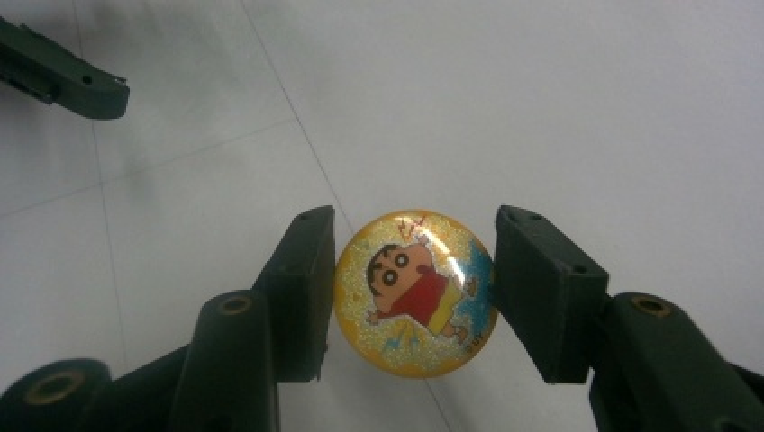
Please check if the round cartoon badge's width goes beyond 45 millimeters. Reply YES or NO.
NO.
